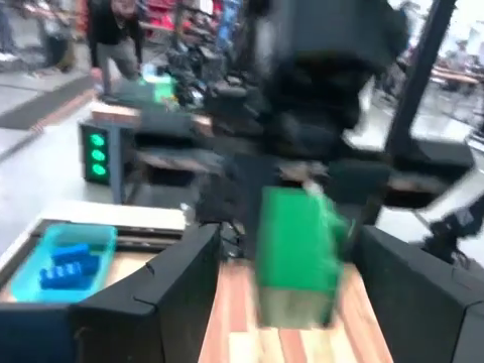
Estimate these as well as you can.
**Robot, how far are your fingertips from the block at 299,256? Tell me briefly.**
Roughly 1.5 centimeters.

